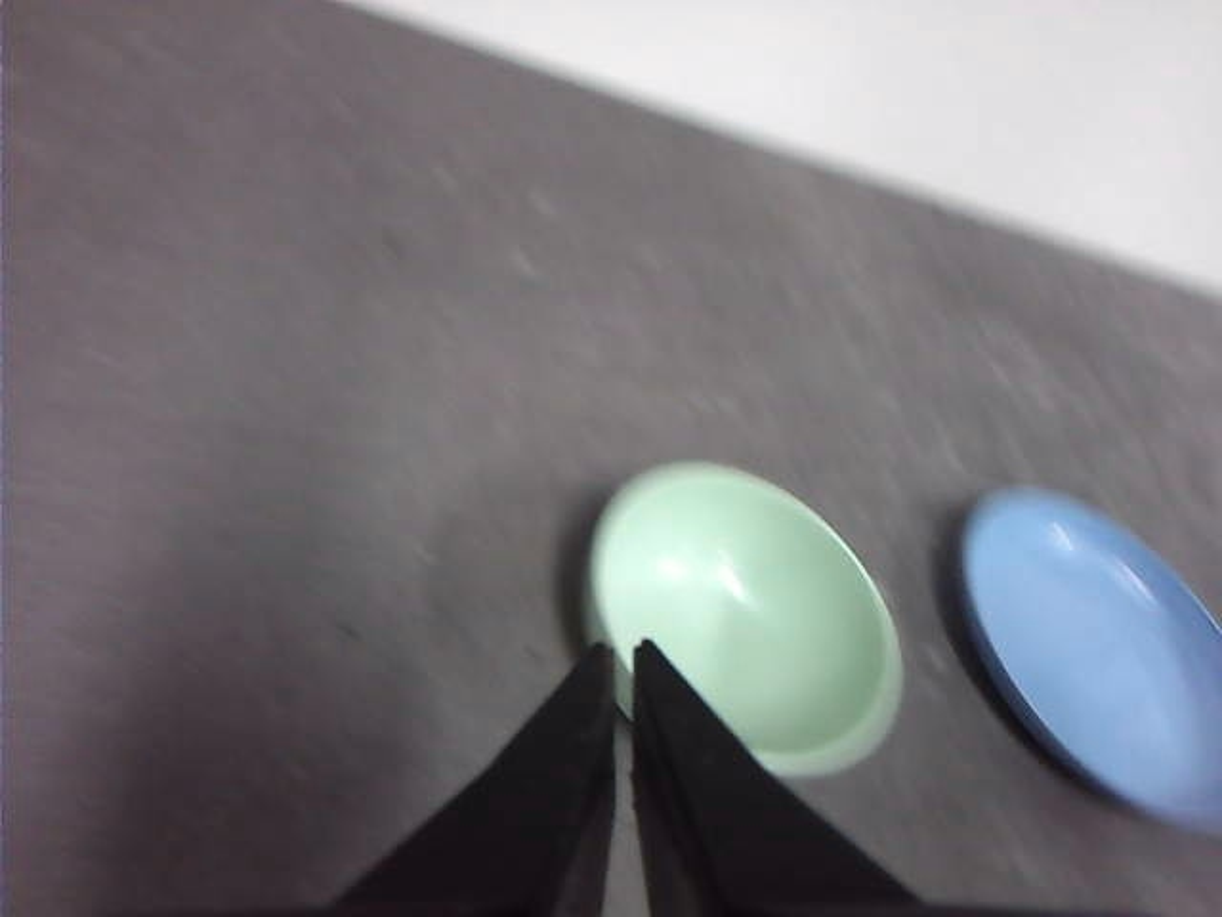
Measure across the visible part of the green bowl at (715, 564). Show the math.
Physical size: about 13.6 cm
Edges: (593, 557), (901, 677)
Size in the image = sqrt((901 - 593)^2 + (677 - 557)^2) = 331 px
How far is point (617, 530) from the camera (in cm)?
35.1
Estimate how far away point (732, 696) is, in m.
0.37
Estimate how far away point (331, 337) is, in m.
0.42
